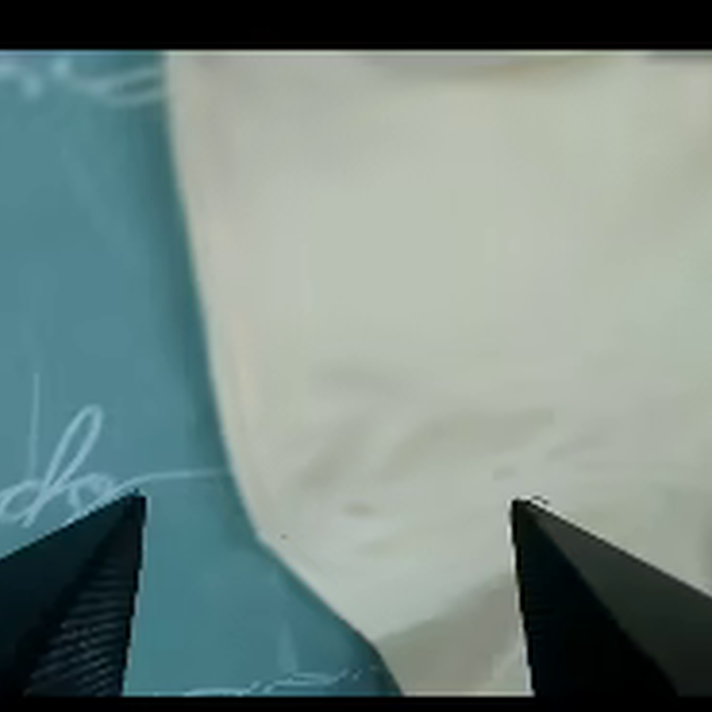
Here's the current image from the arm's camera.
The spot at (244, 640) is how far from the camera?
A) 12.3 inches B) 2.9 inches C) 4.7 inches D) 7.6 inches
A
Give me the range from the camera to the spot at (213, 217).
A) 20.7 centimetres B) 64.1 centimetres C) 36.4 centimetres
A
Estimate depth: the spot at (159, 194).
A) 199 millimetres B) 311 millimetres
A
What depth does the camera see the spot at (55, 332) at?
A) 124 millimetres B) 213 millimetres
B
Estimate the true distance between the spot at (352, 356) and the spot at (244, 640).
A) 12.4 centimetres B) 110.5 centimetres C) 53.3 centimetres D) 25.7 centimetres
A
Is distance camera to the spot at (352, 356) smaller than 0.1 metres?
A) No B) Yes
A
